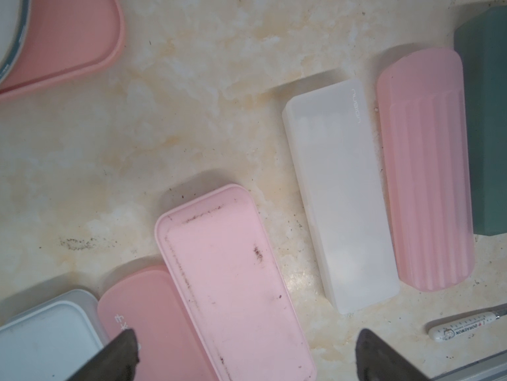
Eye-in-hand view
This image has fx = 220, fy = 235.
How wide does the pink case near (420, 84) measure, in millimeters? 84 mm.
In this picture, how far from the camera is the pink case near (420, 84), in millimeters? 207 mm.
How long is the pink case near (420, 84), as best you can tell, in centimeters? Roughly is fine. 22 cm.
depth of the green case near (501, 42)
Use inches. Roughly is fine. 8 in.
